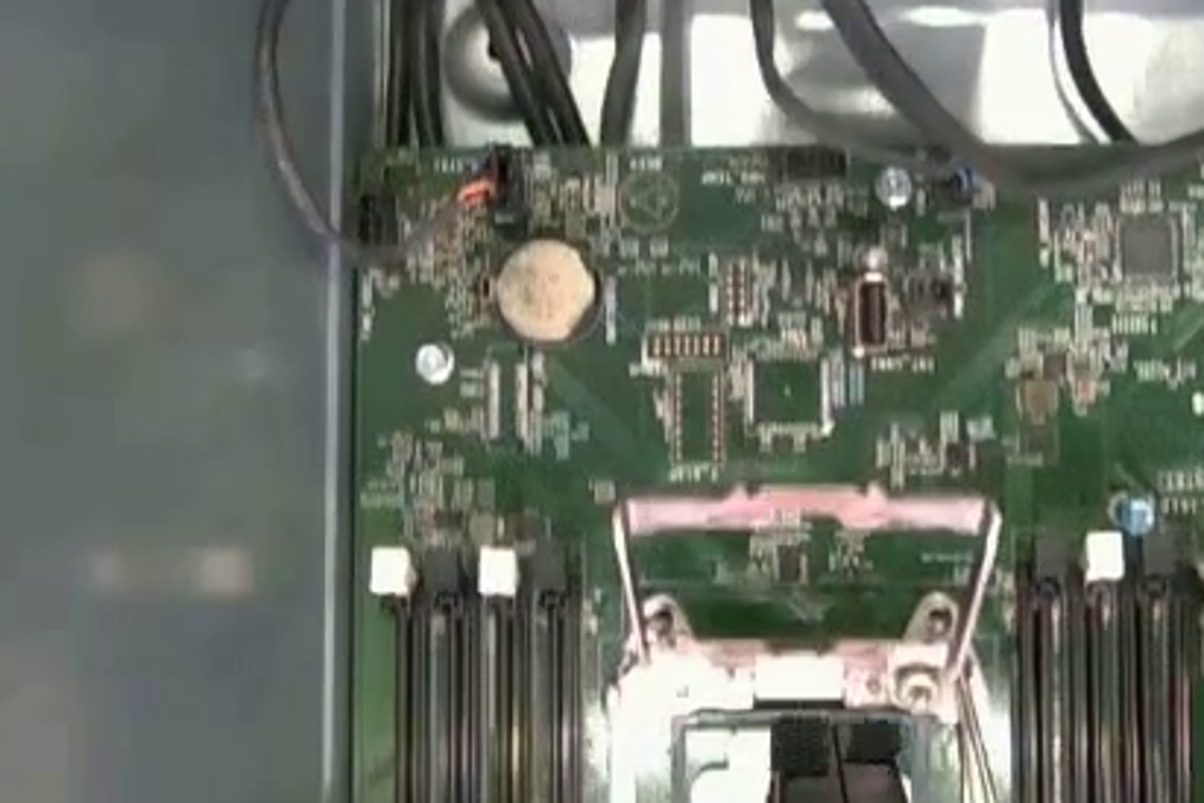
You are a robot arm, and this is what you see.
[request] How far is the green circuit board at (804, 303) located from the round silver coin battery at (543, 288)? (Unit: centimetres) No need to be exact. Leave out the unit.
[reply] 5
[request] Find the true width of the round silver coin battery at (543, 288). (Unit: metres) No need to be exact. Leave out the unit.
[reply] 0.02
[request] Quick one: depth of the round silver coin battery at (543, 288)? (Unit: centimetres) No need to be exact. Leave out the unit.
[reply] 23
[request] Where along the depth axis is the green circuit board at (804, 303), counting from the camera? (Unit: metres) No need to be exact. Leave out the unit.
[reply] 0.24
